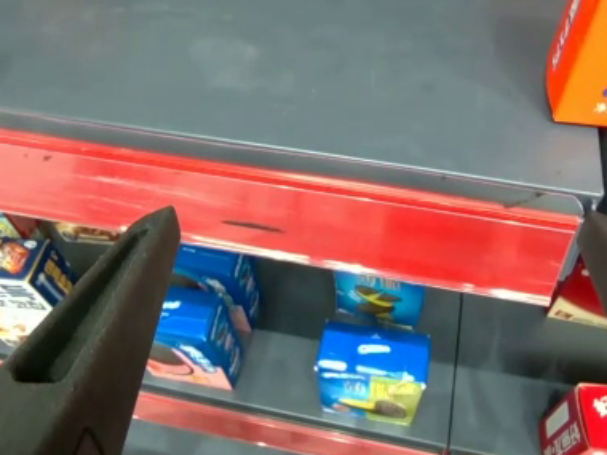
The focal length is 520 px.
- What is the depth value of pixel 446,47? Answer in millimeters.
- about 242 mm
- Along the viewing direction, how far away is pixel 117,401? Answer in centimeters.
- about 9.1 cm
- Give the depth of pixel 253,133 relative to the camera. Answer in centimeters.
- about 22.1 cm
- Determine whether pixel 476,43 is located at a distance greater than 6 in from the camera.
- yes
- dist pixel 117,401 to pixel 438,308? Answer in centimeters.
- about 55.8 cm
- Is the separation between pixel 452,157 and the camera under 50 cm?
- yes
